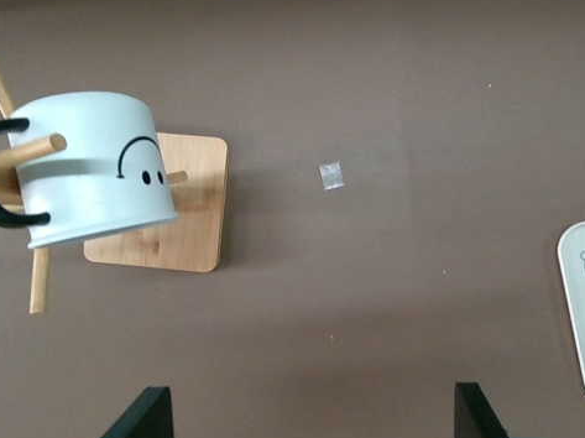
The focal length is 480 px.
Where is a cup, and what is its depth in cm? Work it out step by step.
Pixel: (102, 187)
Opposite edges: (48, 96), (77, 240)
Span in the image = √((77 − 48)² + (240 − 96)²) = 147 px
Physical span ≈ 9.0 cm
Distance from the camera = focal length × physical span ÷ span in the image = 480 × 9.0 ÷ 147 = 29.4 cm
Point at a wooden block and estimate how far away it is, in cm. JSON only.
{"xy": [184, 245], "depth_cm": 57.1}
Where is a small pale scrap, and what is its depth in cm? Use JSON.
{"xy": [330, 171], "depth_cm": 57.4}
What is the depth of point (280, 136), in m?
0.577
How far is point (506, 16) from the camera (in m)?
0.573
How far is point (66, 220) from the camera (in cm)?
28.8
